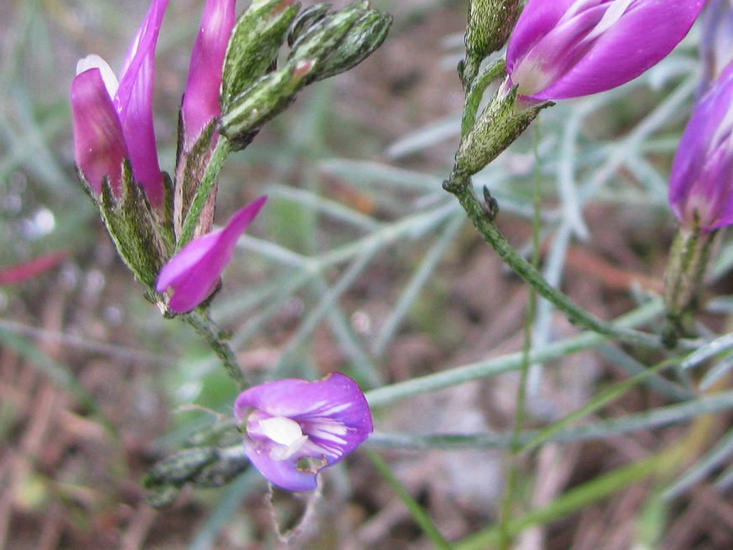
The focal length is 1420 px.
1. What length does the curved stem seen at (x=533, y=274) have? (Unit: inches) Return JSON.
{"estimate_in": 0.7}
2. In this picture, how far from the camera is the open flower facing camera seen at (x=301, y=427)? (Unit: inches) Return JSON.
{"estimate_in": 3.8}
